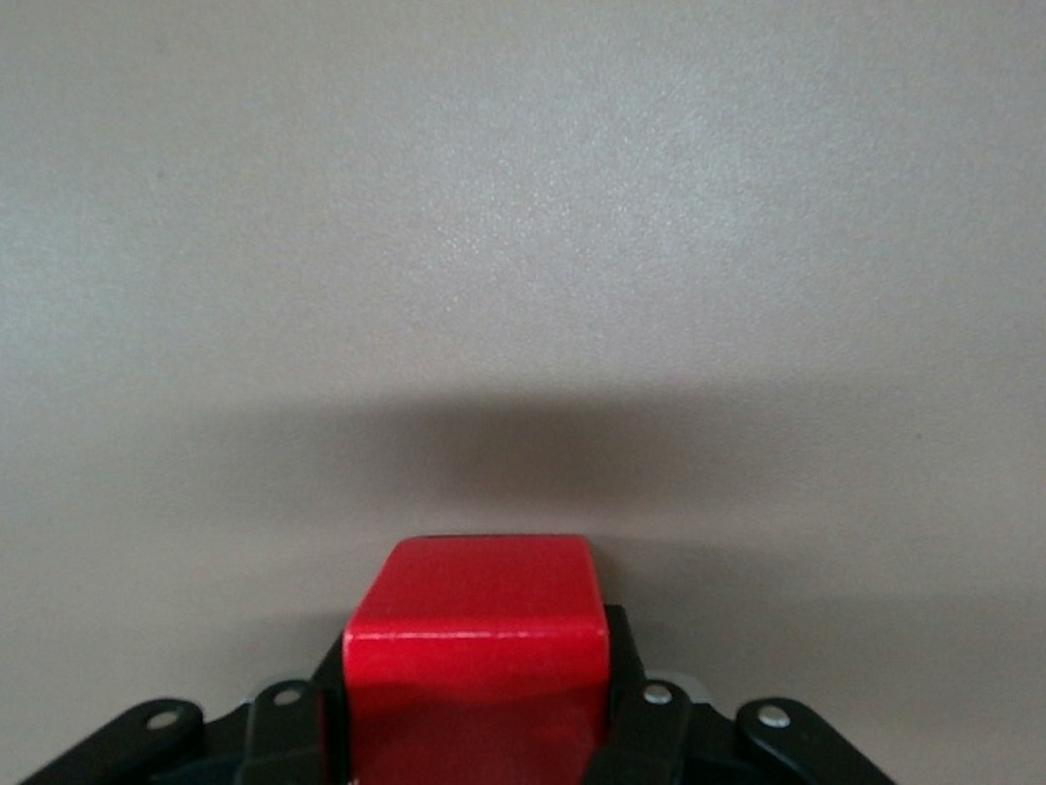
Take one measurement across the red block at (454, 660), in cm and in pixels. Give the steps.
Physical span ≈ 4.9 cm
Edges: (344, 660), (608, 660)
Span in the image = 608 − 344 = 264 px
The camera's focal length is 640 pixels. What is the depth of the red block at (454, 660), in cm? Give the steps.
Depth = focal length × physical span / span in the image = 640 × 4.9 / 264 = 11.9 cm
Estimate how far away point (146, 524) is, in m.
0.169
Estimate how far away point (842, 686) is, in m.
0.160
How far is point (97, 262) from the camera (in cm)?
16.2
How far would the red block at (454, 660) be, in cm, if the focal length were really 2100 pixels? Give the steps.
Depth = focal length × physical span / span in the image = 2100 × 4.9 / 264 = 39.0 cm
